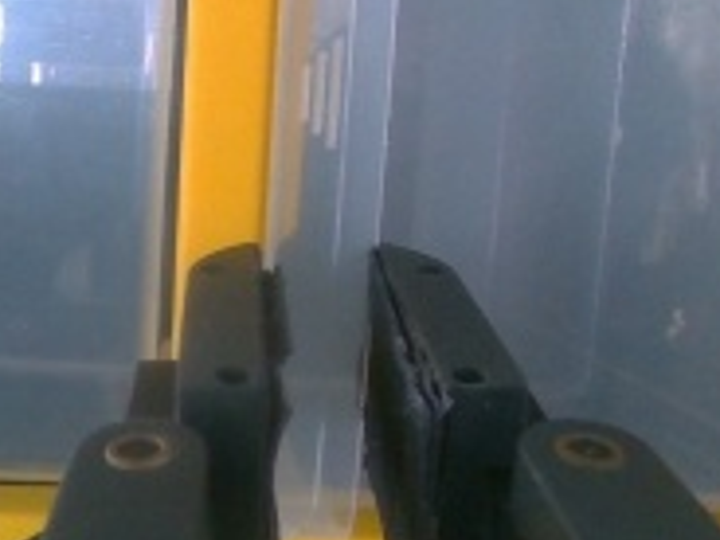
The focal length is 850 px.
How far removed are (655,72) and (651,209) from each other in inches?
0.72

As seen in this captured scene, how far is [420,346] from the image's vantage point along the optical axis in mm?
83

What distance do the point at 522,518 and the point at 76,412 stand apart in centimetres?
7.0

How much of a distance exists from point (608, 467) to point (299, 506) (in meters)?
0.039

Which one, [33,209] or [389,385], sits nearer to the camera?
[389,385]

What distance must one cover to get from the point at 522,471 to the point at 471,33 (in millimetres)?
62

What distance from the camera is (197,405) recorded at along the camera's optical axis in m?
0.074

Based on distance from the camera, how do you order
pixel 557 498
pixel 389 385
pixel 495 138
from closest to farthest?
pixel 557 498
pixel 389 385
pixel 495 138

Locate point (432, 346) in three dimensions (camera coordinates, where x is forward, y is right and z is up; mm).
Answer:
(82, 6, -7)

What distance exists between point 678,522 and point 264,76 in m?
0.061

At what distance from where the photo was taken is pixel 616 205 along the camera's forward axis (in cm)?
12.1

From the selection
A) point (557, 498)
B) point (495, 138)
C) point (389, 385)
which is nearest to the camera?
point (557, 498)

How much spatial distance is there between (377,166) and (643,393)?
0.180 feet

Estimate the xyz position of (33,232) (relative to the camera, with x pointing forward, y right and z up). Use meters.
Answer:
(0.118, -0.047, 0.005)

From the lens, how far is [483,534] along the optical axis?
7.8 cm

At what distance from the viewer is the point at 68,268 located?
0.118 metres

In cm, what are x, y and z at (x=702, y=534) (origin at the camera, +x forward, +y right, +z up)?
(6.5, 2.4, -1.9)

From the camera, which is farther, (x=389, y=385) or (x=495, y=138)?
(x=495, y=138)

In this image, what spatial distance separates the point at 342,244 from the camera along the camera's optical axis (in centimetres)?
9.8

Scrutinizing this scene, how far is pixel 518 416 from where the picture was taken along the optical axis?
0.076 metres

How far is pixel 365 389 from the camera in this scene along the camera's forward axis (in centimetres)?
9.8

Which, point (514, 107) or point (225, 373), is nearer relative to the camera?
point (225, 373)

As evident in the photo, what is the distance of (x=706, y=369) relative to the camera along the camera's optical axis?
4.94 inches
